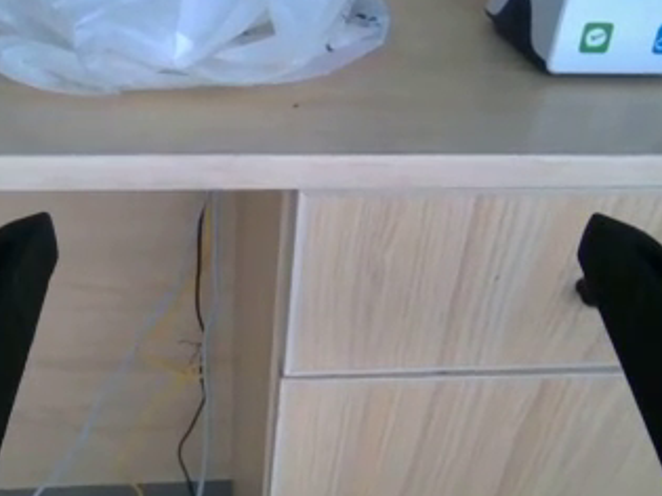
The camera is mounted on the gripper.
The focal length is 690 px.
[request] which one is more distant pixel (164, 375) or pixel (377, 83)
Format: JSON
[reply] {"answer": "pixel (164, 375)"}
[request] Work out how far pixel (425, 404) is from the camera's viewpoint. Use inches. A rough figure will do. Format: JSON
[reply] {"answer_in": 17}
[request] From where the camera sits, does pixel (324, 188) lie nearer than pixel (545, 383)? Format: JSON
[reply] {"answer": true}
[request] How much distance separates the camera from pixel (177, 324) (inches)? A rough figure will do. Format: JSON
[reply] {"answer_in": 38}
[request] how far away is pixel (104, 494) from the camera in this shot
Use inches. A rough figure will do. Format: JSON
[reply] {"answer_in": 45}
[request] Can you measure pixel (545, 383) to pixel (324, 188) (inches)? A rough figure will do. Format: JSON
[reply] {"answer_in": 8}
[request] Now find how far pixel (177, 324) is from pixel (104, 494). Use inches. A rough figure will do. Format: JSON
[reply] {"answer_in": 16}
